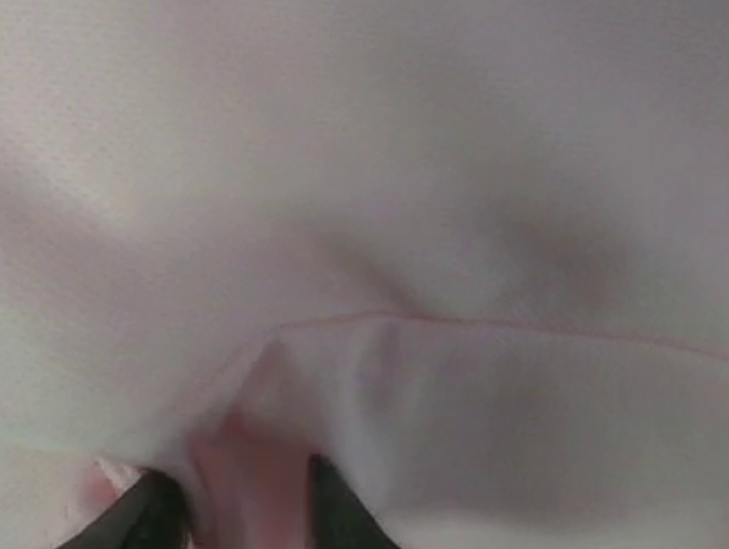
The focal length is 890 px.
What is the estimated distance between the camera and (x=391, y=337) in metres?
0.148

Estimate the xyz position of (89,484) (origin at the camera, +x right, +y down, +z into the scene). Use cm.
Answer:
(-4.8, 3.6, 14.9)

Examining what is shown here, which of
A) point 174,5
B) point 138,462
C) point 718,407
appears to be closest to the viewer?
point 174,5

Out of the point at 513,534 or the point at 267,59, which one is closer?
the point at 267,59

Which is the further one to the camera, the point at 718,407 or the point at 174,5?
the point at 718,407

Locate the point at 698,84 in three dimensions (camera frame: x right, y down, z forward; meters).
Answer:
(0.051, -0.029, 0.146)

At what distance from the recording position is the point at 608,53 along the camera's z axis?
141 millimetres

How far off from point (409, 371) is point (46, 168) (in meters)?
0.067

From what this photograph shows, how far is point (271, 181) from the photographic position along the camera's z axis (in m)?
0.137

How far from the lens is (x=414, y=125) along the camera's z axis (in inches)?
5.48

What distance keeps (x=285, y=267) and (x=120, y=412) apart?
3.7cm

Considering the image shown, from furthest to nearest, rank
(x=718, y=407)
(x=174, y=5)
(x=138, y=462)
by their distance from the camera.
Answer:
(x=718, y=407), (x=138, y=462), (x=174, y=5)

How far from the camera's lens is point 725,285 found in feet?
0.525

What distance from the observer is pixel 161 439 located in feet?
0.481

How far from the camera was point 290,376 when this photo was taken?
145mm

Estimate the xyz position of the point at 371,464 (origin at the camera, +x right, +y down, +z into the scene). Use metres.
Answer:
(0.001, 0.034, 0.156)

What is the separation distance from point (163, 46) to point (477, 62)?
0.046 meters

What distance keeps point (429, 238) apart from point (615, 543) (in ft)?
0.253

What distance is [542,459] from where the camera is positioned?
16.4 cm

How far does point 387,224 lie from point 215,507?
0.057 m

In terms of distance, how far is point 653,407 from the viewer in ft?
0.546

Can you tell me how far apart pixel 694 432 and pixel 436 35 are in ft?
0.293

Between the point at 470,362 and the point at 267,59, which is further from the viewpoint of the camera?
the point at 470,362
